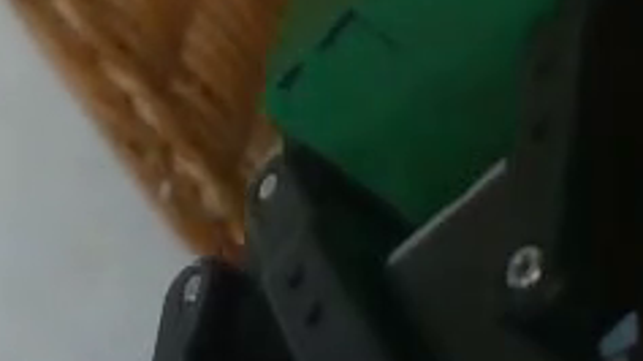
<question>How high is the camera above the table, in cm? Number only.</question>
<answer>34.6</answer>
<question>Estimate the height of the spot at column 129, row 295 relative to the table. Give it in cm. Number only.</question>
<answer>0.0</answer>
